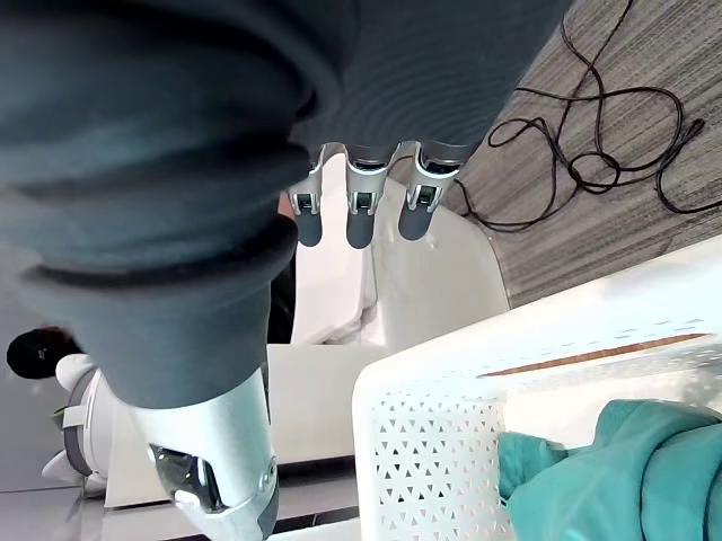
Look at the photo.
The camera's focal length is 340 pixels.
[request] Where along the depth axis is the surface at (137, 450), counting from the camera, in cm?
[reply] 36.5 centimetres
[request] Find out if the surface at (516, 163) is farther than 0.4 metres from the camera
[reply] yes
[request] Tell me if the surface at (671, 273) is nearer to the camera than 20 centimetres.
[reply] yes
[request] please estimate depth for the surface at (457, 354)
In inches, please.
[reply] 7.4 inches
